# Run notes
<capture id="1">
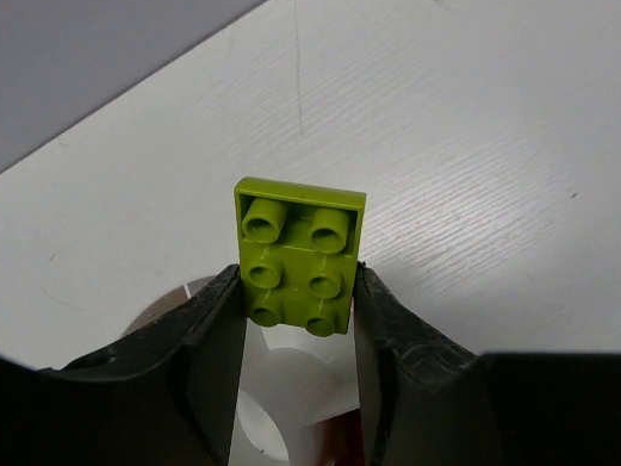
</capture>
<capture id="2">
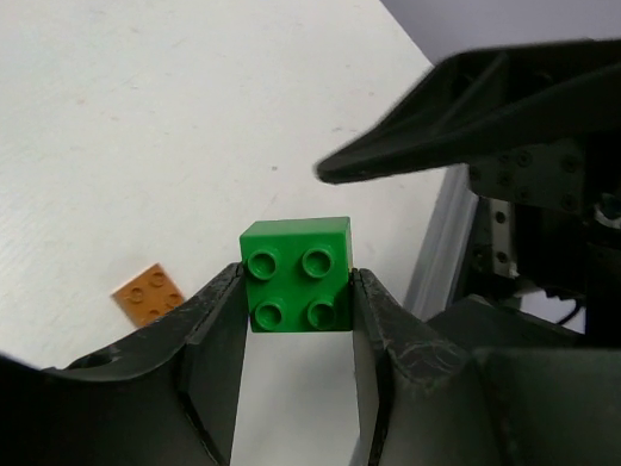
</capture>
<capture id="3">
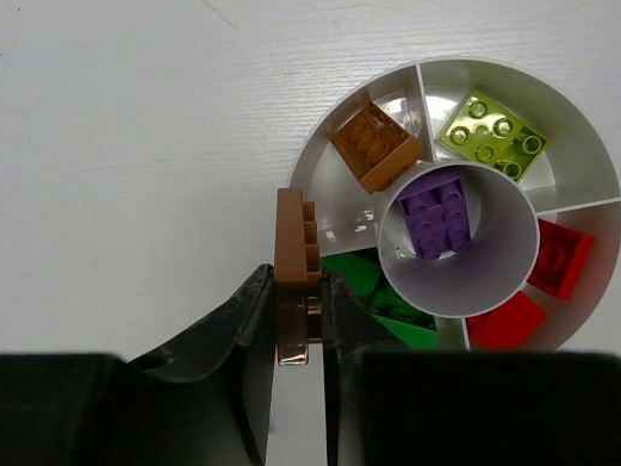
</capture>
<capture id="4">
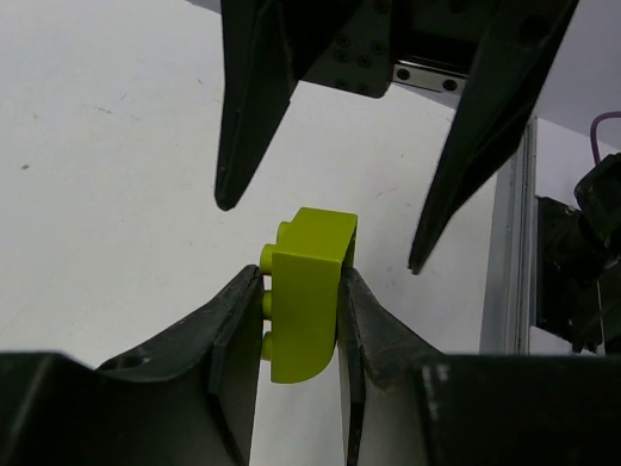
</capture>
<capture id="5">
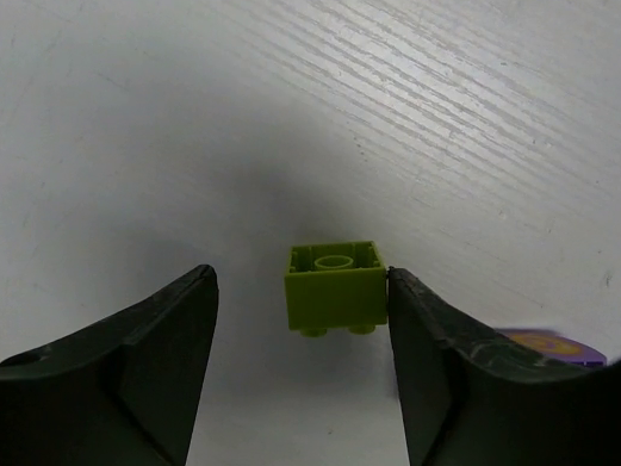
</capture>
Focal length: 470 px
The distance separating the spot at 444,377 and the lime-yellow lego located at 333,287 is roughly 6.8 cm.
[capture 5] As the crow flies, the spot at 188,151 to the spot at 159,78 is 2.7 cm.
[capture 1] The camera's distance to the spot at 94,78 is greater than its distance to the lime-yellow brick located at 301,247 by 19.1 cm.
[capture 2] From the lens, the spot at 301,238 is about 13.4 cm away.
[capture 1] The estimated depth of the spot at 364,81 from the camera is 29.6 cm.
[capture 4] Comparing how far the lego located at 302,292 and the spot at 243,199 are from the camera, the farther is the spot at 243,199.
